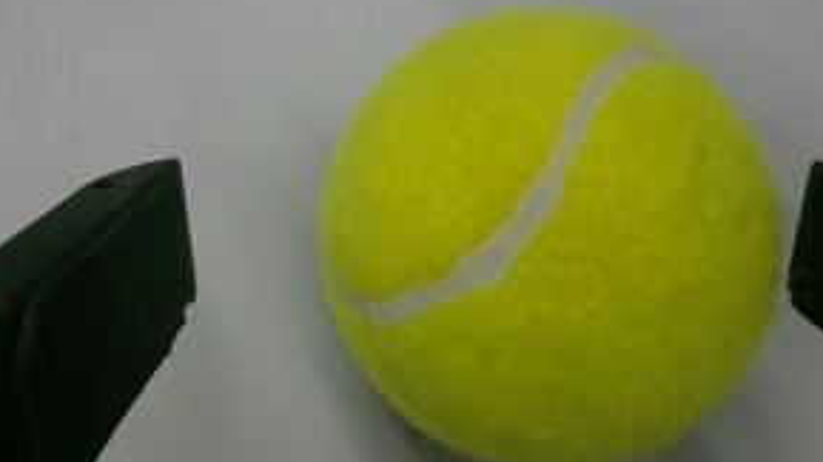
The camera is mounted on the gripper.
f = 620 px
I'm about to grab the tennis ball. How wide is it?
5.8 cm wide.
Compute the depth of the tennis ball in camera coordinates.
It's 6.6 cm away.
